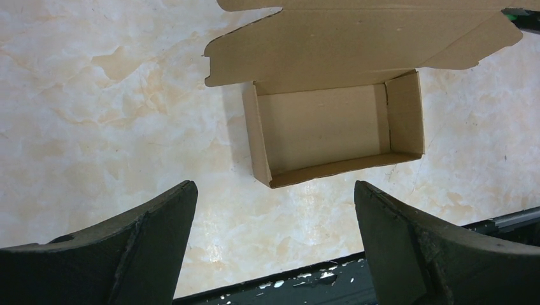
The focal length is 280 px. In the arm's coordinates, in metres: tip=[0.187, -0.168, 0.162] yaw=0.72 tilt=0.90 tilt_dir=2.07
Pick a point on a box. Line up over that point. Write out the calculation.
Box: at (326, 57)
Spot straight below the gripper: (237, 170)
Gap right in the picture ≈ 0.062 m
Gap up in the picture ≈ 0.098 m
Picture right, in the arm's axes = (cos(yaw), sin(yaw)) = (cos(0.72), sin(0.72)) = (0.752, 0.659)
Picture up, in the arm's axes = (-sin(yaw), cos(yaw)) = (-0.659, 0.752)
Move = gap right · picture right + gap up · picture up = 0.062 · (0.752, 0.659) + 0.098 · (-0.659, 0.752) = (-0.018, 0.115) m
New position = tip + move = (0.187, -0.168) + (-0.018, 0.115) = (0.169, -0.053) m
Length of the move = √((-0.018)² + 0.115²) = 0.116 m
Lined up before the move (within 0.02 m)? 0.116 ≥ 0.02, so no
